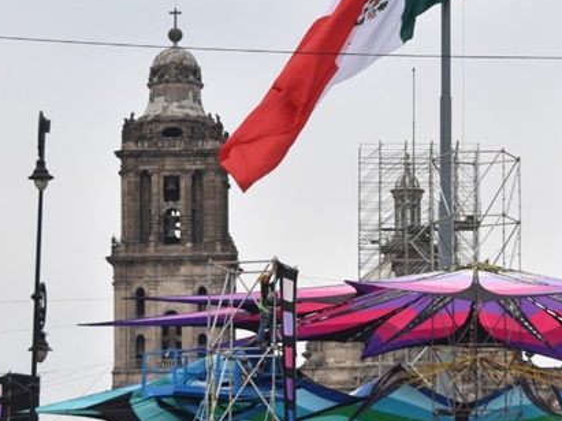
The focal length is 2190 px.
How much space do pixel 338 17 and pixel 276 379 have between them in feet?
26.0

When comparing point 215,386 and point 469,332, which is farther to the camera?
point 469,332

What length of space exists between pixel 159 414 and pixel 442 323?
6.56 m

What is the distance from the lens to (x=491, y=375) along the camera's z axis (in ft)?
162

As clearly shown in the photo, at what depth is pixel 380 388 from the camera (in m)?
47.9

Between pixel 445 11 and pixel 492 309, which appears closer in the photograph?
pixel 445 11

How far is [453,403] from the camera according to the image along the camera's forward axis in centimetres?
4084

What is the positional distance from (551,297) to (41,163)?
32.2 feet

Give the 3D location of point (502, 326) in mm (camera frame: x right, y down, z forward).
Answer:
(4909, 2563, 48456)

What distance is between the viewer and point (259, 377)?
139 ft

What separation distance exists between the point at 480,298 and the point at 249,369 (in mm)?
4828

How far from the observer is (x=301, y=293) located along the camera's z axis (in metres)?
43.4

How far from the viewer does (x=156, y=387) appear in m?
45.2

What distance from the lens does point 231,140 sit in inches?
1395

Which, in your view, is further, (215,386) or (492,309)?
(492,309)

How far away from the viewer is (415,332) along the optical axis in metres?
48.4

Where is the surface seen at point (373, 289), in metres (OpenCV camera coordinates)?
(1.77, 1.50, 41.74)

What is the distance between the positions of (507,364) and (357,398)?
11.0 feet

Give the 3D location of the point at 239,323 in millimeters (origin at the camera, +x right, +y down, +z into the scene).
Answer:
(-874, 2412, 47019)

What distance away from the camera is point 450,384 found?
153 ft

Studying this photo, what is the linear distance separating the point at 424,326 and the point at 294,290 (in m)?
8.74
